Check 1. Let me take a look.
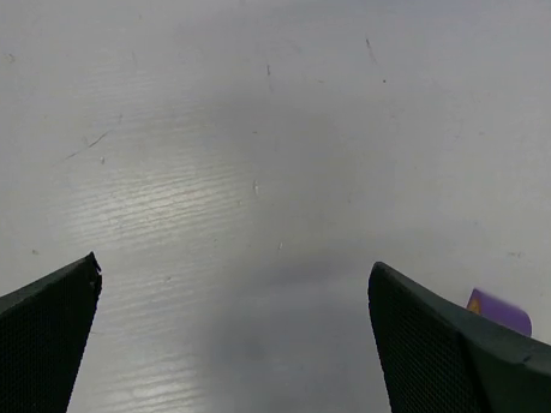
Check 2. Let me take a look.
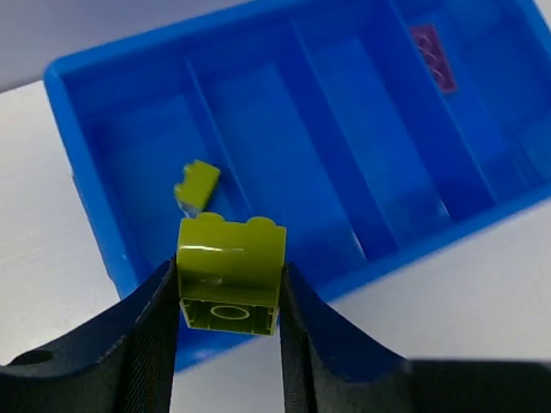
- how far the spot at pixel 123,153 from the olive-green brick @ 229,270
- 243mm.
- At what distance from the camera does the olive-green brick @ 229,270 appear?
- 142mm.
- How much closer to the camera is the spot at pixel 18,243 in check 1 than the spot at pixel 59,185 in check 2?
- 81mm.
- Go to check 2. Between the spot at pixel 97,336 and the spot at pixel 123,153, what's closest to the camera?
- The spot at pixel 97,336.
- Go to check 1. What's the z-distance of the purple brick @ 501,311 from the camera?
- 287mm.
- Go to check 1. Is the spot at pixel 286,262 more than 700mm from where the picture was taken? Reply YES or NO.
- NO.
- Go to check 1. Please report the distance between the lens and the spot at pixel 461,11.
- 300mm.
